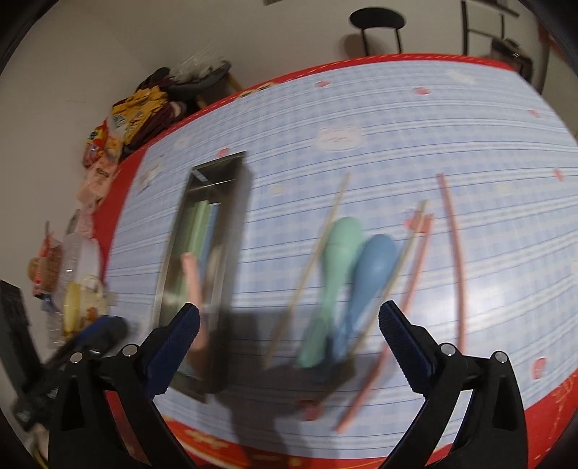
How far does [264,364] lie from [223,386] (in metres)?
0.057

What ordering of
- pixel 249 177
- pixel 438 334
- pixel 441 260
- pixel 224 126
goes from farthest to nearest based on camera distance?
pixel 224 126 > pixel 249 177 > pixel 441 260 > pixel 438 334

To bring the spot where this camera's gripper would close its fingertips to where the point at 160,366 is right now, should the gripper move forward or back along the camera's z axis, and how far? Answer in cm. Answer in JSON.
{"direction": "back", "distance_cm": 6.5}

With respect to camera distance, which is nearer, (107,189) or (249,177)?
(249,177)

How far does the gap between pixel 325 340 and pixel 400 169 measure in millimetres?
199

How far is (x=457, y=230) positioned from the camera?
6.81 inches

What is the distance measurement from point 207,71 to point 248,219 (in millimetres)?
892

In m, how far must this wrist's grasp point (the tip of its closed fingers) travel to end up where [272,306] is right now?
0.092

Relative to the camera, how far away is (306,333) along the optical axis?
0.193 m

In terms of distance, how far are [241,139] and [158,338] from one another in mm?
343

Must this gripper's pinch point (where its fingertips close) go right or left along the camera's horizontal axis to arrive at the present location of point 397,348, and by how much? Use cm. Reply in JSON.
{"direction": "right", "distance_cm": 4.9}

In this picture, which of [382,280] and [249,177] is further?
[249,177]

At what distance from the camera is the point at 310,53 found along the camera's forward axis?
2.779 feet

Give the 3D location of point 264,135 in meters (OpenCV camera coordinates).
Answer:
(-0.036, -0.167, 0.325)

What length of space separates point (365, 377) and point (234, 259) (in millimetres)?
179

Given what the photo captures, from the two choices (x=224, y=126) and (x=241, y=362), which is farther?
(x=224, y=126)

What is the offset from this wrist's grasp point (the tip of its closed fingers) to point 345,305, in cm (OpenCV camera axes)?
(5.1, 2.3, 6.1)

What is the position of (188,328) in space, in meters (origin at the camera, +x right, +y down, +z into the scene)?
(-0.048, 0.043, 0.094)

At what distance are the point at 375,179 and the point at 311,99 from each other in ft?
0.682

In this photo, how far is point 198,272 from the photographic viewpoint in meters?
0.259

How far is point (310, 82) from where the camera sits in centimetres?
35.4

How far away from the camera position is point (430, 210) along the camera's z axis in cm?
19.2

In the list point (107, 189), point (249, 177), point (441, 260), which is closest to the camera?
point (441, 260)

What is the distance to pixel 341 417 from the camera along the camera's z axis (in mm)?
148

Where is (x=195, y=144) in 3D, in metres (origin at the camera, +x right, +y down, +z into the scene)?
(-0.190, -0.197, 0.399)

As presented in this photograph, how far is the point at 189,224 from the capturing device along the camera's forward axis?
28.7 cm

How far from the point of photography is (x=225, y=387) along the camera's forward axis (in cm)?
19.5
